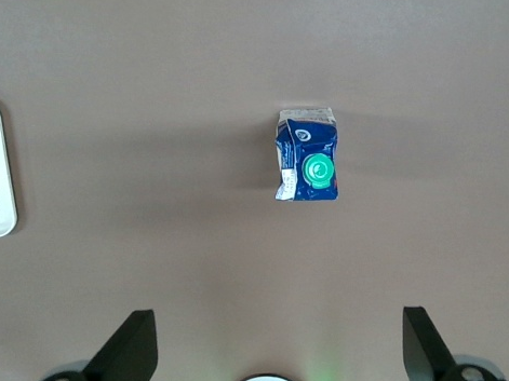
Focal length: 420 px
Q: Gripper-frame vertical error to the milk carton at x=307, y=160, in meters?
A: Move 0.031 m up.
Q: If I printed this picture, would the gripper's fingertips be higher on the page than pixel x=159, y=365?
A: Yes.
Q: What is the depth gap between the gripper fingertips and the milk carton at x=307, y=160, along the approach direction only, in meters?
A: Looks like 0.272 m.
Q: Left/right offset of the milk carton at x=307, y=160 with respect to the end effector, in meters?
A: 0.014 m right, approximately.
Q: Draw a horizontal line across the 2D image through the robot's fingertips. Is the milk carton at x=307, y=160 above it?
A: Yes.
